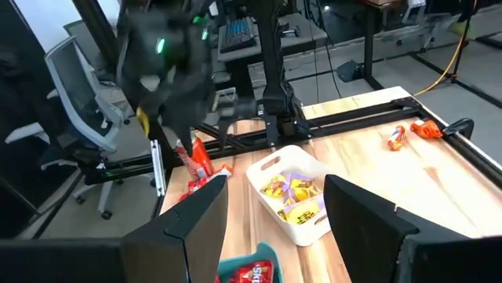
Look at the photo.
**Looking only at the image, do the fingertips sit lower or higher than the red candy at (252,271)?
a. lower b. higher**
b

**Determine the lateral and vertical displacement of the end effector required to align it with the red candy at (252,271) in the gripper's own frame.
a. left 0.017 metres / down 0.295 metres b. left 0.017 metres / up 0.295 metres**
a

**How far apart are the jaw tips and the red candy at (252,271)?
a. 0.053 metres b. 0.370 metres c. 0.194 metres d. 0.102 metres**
b

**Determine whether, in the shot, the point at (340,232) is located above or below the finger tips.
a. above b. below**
b

